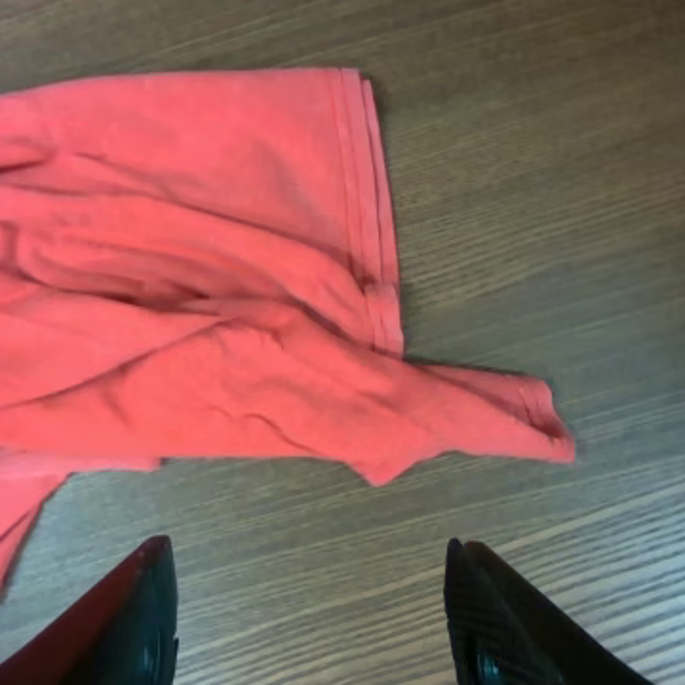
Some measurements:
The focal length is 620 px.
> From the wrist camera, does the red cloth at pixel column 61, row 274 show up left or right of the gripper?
Left
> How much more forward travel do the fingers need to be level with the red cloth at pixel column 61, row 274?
About 22.5 centimetres
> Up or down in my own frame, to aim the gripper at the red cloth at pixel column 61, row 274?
Down
